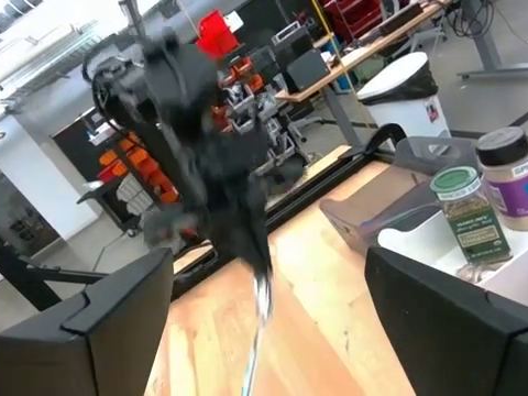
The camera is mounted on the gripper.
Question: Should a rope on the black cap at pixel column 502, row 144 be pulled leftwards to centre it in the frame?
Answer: yes

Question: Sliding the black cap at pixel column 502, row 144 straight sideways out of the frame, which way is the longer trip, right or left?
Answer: left

